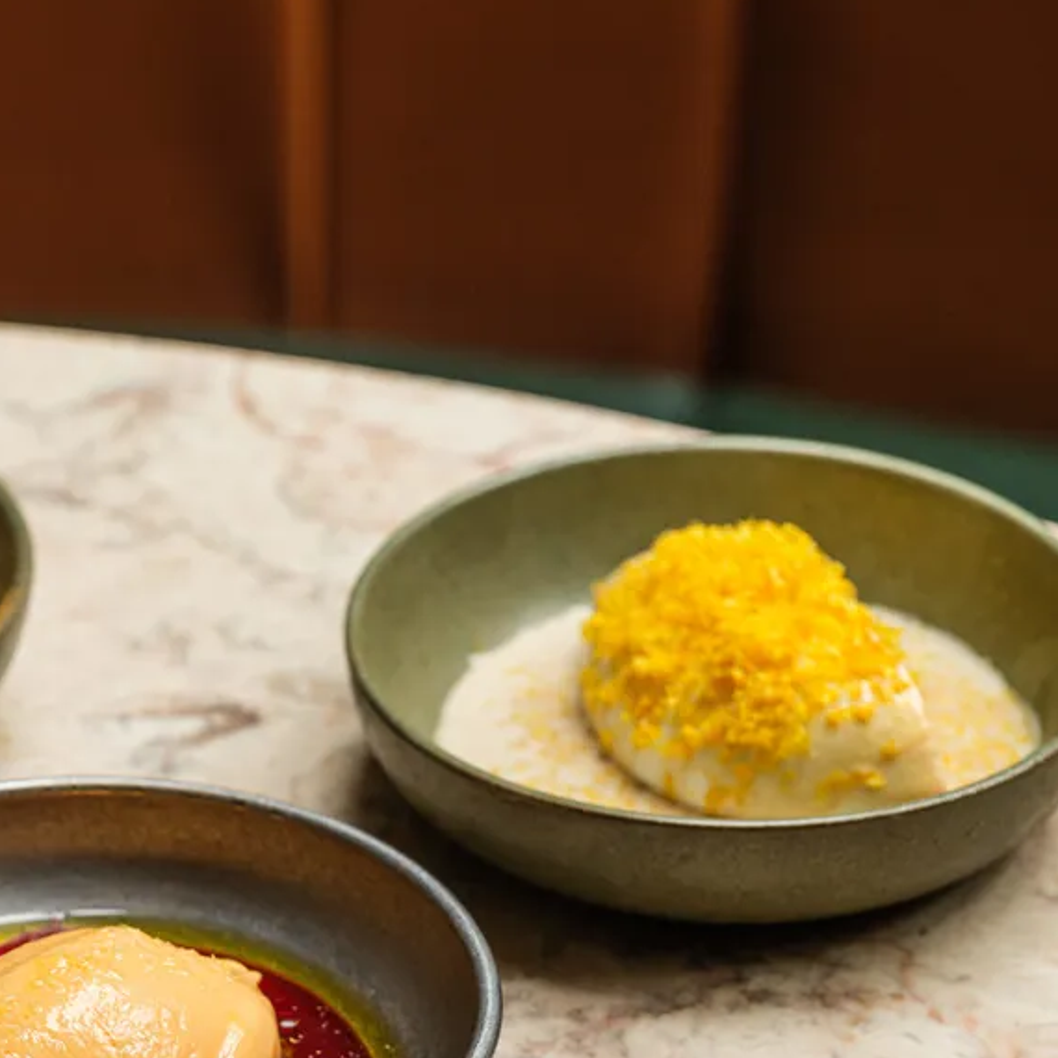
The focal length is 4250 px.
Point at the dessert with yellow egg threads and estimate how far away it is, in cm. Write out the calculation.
Position in the image: (734, 691)
Opposite edges: (457, 685), (1023, 700)
Apparent size = √((1023 − 457)² + (700 − 685)²) = 566 px
Actual size ≈ 11.6 cm
Distance from the camera = focal length × actual size ÷ apparent size = 4250 × 11.6 ÷ 566 = 87.1 cm
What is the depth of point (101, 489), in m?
1.03
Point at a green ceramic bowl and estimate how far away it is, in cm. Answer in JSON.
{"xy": [609, 522], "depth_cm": 96.5}
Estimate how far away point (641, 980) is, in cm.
83.5
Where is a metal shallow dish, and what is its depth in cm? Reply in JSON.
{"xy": [51, 878], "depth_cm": 85.1}
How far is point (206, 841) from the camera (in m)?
0.85
